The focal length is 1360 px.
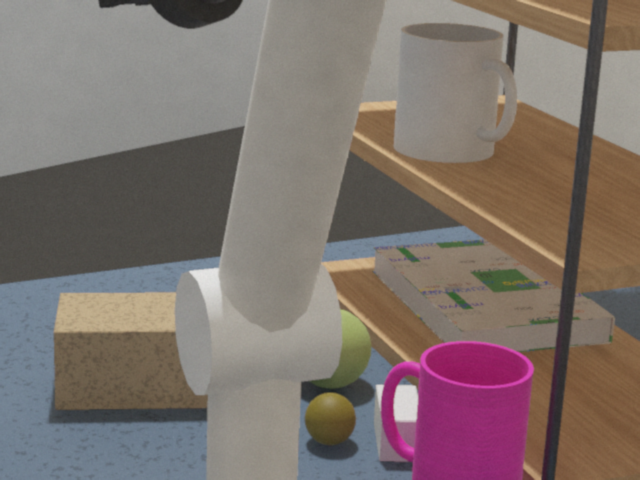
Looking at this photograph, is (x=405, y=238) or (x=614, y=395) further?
(x=405, y=238)

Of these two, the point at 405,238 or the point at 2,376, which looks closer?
the point at 2,376

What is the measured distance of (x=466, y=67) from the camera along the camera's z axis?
3.716 feet

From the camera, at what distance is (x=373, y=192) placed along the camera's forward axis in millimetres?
4726

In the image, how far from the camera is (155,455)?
1025 mm

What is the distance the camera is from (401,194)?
185.74 inches

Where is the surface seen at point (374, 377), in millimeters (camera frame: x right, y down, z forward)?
(47, 118, 1173)

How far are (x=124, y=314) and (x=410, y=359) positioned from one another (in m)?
0.249

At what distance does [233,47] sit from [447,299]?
423.0cm

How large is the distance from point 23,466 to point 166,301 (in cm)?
19.9

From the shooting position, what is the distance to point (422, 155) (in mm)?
1162

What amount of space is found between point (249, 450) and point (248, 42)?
4753 mm

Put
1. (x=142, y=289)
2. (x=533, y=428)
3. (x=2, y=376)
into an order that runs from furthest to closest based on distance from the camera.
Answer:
(x=142, y=289), (x=2, y=376), (x=533, y=428)

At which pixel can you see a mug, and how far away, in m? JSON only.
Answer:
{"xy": [464, 413], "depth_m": 0.905}

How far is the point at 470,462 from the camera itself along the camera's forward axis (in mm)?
916

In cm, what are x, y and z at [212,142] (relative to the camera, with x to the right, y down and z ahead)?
(-41.4, -37.6, 525.8)

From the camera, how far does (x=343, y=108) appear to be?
642 mm

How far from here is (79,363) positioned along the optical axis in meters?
1.077
